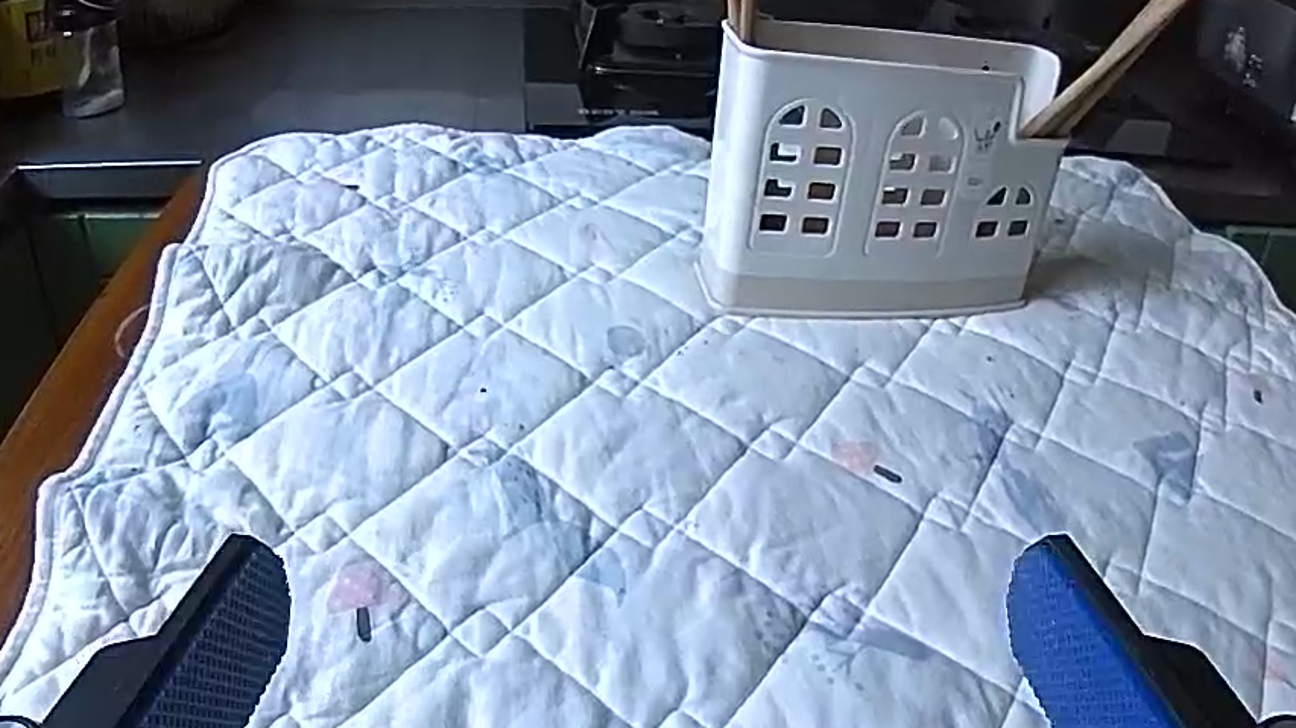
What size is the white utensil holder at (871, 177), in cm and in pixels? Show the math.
Actual size ~ 15.6 cm
Opposite edges: (873, 315), (895, 31)
Size in the image = sqrt((895 - 873)**2 + (315 - 31)**2) = 285 px
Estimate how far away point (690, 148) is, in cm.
68.0
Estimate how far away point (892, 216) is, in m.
0.47
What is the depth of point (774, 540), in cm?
34.6
